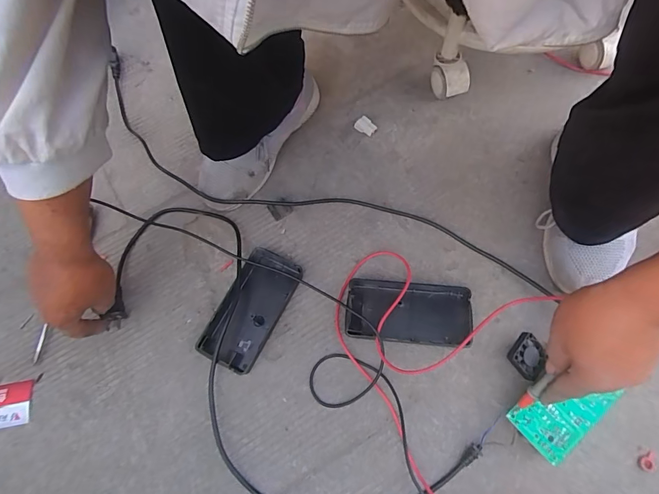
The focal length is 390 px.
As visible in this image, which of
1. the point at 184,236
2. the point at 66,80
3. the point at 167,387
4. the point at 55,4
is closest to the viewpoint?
the point at 55,4

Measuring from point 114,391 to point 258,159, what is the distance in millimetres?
338

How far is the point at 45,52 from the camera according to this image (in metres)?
0.255

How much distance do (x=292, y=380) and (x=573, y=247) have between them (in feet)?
1.186

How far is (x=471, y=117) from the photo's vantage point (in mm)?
570

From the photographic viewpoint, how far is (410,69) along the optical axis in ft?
2.015

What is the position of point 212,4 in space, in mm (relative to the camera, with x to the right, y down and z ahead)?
(-61, -126, 201)

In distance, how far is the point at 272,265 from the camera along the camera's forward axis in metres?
0.504

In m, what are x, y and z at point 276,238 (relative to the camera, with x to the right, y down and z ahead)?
(-0.072, -0.012, 0.521)

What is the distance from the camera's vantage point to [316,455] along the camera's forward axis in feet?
1.400

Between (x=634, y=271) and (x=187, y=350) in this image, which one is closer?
(x=634, y=271)

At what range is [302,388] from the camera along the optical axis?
0.452 meters

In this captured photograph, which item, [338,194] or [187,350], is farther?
[338,194]

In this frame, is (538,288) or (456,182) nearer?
(538,288)

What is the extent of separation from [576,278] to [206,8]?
0.455 metres

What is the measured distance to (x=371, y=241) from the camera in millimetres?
512

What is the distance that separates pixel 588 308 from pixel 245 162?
1.352ft

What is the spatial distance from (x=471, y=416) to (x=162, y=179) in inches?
20.28

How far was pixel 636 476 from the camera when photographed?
0.401 metres

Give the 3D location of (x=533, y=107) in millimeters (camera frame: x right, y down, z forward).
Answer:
(304, -208, 571)

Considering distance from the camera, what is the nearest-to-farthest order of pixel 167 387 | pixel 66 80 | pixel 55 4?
pixel 55 4 < pixel 66 80 < pixel 167 387

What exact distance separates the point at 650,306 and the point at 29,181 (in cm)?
46.1

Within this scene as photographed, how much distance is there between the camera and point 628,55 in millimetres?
308
